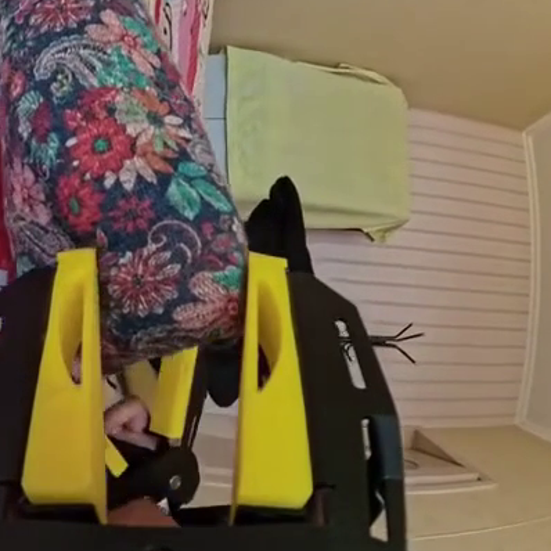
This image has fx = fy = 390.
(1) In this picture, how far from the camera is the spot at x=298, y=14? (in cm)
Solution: Approximately 155.5 centimetres.
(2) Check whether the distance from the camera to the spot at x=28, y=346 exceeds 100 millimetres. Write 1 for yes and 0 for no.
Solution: 0
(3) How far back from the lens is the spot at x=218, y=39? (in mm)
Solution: Approximately 1701 millimetres.
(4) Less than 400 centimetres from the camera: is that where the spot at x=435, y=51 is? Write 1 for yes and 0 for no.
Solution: 1
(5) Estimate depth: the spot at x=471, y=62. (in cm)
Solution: Approximately 179.1 centimetres.
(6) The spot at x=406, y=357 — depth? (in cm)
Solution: Approximately 230.9 centimetres.
